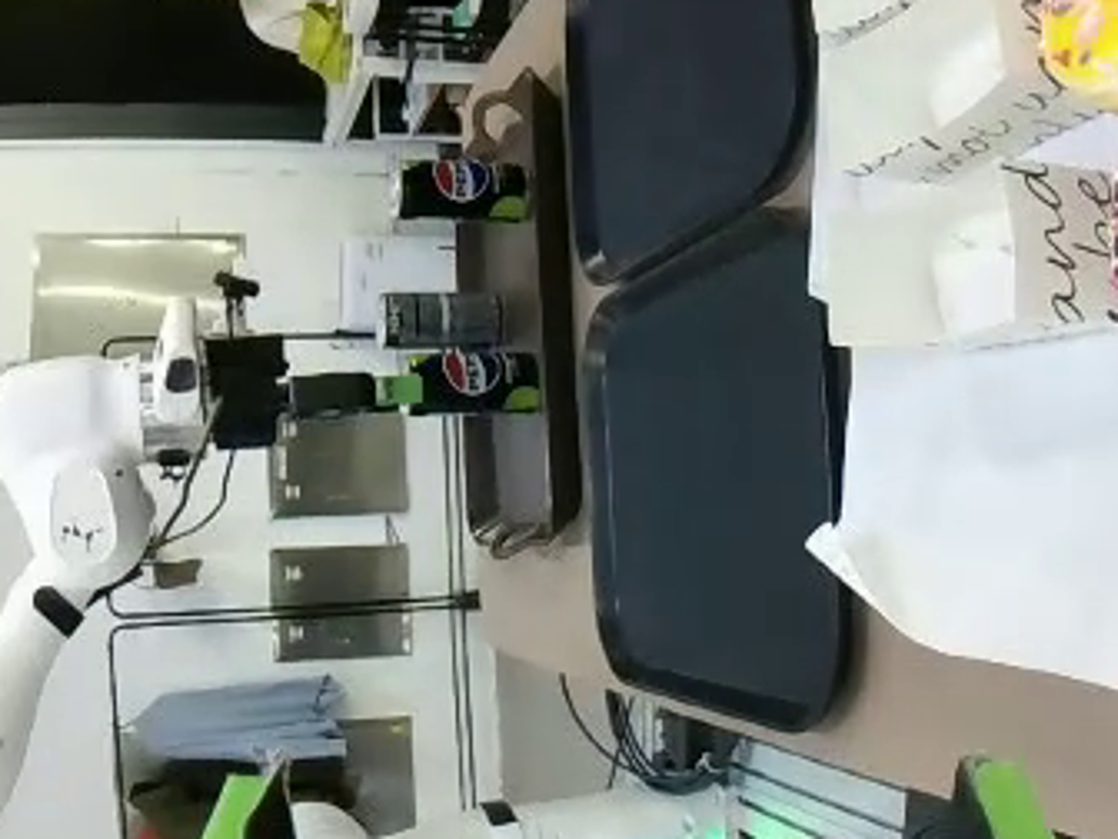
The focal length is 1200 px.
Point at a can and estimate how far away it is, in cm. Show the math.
Position in the image: (454, 188)
Edges: (397, 186), (527, 186)
Size in pixels = 527 − 397 = 130 px
Actual size ≈ 11.0 cm
Distance from the camera = focal length × actual size / size in pixels = 1200 × 11.0 / 130 = 101.5 cm
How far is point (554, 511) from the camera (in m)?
0.93
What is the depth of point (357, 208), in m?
4.32
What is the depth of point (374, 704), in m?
4.26
